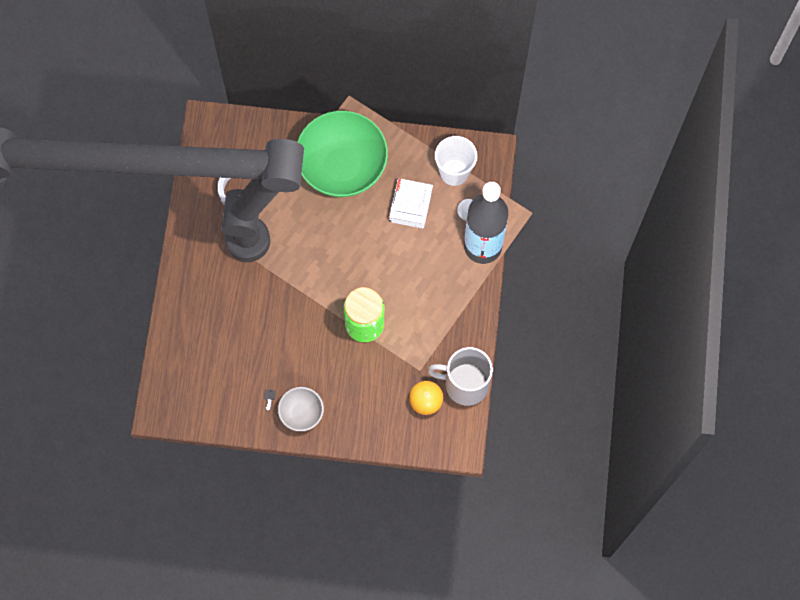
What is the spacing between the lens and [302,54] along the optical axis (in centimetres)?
363.2

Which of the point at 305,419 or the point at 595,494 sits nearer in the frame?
the point at 305,419

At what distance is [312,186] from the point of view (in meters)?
3.181

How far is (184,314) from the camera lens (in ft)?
10.392

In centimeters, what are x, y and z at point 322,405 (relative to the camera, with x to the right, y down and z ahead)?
(-14.7, 20.0, 308.3)

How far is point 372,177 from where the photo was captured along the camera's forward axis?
10.592 feet

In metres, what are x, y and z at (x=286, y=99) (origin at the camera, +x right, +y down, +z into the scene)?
(-0.270, -0.477, 3.876)

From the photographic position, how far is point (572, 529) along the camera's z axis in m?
3.769

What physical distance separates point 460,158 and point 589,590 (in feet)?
3.628

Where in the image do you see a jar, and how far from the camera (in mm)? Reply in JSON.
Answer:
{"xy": [364, 314], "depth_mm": 3034}

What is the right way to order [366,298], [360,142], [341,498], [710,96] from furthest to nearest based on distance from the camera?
[341,498] → [360,142] → [366,298] → [710,96]

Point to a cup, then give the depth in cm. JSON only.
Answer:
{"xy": [455, 159], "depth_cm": 325.9}

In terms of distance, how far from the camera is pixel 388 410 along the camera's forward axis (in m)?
3.111

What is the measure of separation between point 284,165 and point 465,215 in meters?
0.533

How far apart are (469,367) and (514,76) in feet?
2.622

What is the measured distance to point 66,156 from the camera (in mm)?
2844

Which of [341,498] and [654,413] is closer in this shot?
[654,413]

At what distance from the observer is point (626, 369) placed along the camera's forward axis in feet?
12.032

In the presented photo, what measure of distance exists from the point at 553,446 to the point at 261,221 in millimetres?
1028
